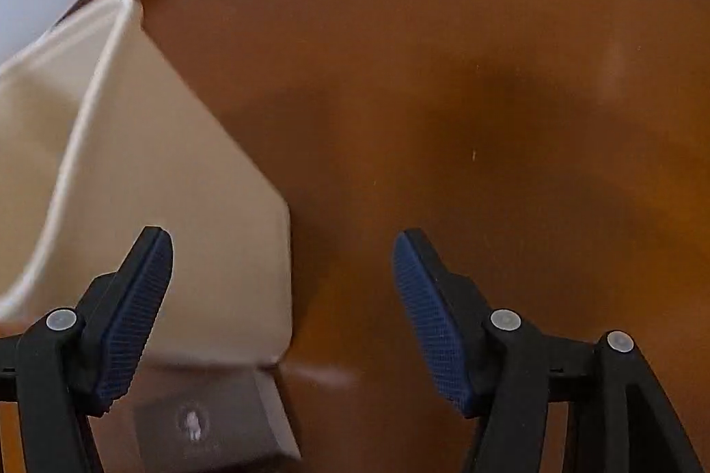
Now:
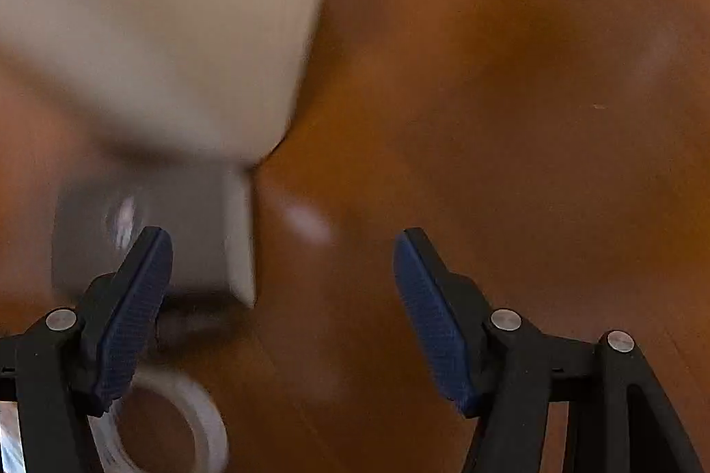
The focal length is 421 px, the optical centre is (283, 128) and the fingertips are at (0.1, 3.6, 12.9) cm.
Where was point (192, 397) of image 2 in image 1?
out of view
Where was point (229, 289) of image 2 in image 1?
[280, 451]
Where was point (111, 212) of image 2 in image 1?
[180, 419]
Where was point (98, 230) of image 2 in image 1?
[173, 432]
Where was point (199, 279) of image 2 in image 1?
[256, 451]
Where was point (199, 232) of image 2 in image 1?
[247, 416]
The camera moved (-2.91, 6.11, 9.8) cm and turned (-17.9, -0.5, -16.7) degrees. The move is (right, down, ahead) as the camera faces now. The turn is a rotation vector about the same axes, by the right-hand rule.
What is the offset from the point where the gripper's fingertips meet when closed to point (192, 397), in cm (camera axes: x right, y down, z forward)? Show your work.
Same point in image 1: out of view, so can't triangulate
Depth by eye ≈ 20.4 cm
Right of the camera ≈ -5.3 cm
Down from the camera ≈ 15.7 cm
From the fingertips = (right, down, depth) - fingertips = (-5.3, 15.7, 20.4) - (0.1, 3.6, 12.9) = (-5.4, 12.1, 7.5) cm
Would the fingertips close on that exact spot? no
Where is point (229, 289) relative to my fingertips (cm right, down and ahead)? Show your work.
Same point in image 1: (280, 451)
Lens distortion: too large to triangulate
Depth by eye ≈ 20.5 cm
Right of the camera ≈ -2.8 cm
Down from the camera ≈ 8.3 cm
From the fingertips = (right, down, depth) - fingertips = (-2.8, 8.3, 20.5) - (0.1, 3.6, 12.9) = (-2.9, 4.7, 7.6) cm
Would the fingertips close on that exact spot? no
